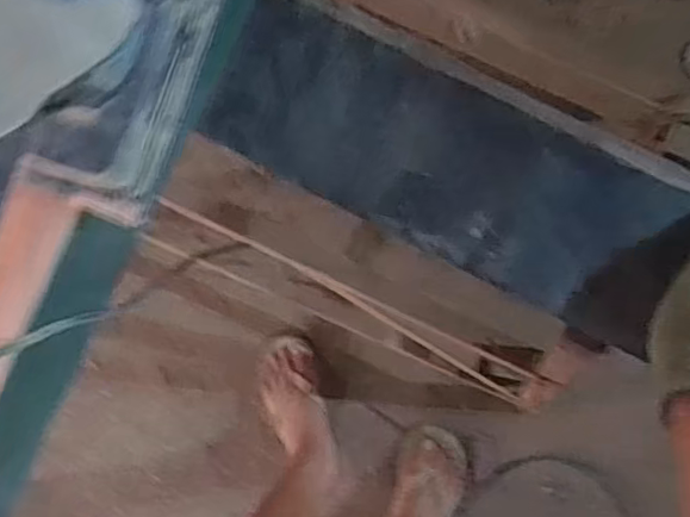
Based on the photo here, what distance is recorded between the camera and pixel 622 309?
55.6 centimetres

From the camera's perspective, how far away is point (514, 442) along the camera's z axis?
1.317 m

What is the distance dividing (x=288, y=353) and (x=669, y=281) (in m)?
0.824

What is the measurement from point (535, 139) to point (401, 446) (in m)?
0.865

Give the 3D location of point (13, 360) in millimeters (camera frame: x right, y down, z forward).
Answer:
(-219, 67, 470)

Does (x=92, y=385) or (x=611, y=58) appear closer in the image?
(x=611, y=58)

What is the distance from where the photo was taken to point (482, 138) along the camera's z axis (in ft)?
1.800

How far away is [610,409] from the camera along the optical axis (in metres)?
1.171

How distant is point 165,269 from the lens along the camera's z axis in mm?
1282

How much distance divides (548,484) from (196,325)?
0.709 meters

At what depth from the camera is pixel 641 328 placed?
54.7 centimetres

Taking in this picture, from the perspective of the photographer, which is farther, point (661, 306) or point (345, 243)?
point (345, 243)

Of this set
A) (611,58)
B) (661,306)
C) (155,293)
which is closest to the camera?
(661,306)

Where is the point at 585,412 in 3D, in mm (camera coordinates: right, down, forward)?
(401, 257, 1205)

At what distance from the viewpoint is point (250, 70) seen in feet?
1.863

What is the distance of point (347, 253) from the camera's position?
1220 mm

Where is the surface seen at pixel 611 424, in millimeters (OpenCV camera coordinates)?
(438, 273, 1187)

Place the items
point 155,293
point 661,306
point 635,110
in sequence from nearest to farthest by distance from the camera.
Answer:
point 661,306
point 635,110
point 155,293

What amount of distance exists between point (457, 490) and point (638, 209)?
864 mm

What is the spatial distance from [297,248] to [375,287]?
16.2 centimetres

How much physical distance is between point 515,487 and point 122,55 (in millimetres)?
1211

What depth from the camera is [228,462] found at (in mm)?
1333
